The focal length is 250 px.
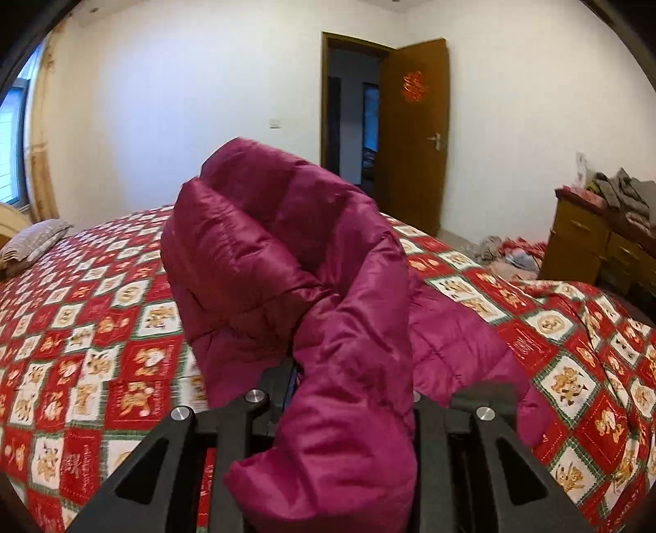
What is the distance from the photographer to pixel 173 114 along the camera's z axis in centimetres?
137.3

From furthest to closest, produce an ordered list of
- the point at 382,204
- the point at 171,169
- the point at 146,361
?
the point at 382,204 → the point at 171,169 → the point at 146,361

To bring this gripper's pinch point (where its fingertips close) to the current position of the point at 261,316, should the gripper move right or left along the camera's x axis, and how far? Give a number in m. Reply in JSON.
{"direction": "left", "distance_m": 0.033}

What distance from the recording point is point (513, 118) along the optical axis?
116.6 cm

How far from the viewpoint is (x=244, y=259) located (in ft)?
0.377

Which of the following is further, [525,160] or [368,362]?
[525,160]

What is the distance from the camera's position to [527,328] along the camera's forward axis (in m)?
0.294

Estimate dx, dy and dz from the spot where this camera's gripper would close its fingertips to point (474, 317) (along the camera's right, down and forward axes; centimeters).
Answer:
(17.6, 0.8, 14.1)

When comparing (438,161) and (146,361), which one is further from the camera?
(438,161)

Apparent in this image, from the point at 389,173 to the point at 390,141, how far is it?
0.366 metres

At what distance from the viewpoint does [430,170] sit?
6.700 feet

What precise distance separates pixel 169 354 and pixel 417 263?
0.448 metres

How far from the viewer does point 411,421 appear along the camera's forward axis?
0.066 meters

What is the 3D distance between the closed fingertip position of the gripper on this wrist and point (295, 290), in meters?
0.040

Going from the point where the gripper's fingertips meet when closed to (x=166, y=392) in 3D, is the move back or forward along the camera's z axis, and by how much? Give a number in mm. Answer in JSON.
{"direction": "forward", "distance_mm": 75}

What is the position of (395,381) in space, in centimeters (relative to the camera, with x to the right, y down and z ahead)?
(2.1, 3.1, 7.4)

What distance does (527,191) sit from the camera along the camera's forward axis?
4.263ft

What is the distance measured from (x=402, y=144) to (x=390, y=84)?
719 millimetres

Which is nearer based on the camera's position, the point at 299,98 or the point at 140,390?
the point at 140,390

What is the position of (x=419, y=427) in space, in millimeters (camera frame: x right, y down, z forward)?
(26, 42, 62)

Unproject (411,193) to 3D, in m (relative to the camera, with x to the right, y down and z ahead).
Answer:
(0.819, -0.903, 2.366)

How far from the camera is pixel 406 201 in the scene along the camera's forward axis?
247.8 centimetres

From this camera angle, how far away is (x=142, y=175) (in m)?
1.473

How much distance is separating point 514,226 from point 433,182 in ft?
2.868

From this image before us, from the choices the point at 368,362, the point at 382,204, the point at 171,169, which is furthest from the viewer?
the point at 382,204

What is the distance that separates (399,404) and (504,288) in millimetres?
446

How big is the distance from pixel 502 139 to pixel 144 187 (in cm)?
280.1
